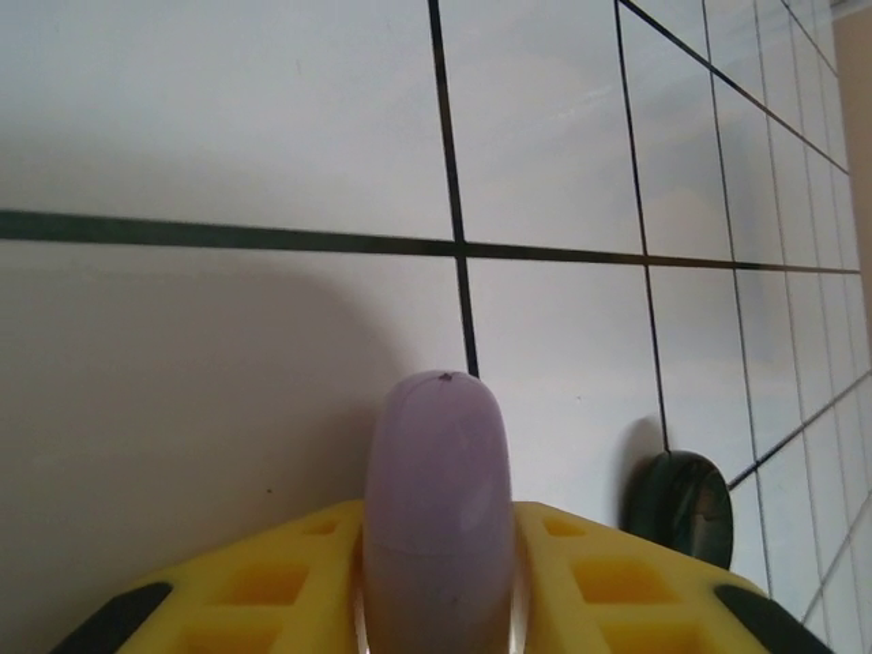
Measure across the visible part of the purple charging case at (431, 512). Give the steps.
True span ≈ 2.1 cm
Edge pixels: (364, 512), (512, 512)
Apparent span = 512 − 364 = 148 px
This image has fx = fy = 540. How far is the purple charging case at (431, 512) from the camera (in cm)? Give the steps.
Depth = focal length × true span / apparent span = 540 × 2.1 / 148 = 7.7 cm
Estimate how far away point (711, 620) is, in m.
0.057
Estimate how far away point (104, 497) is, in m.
0.073
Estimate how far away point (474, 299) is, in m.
0.130
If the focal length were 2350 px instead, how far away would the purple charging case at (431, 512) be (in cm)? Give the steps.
Depth = focal length × true span / apparent span = 2350 × 2.1 / 148 = 33.3 cm
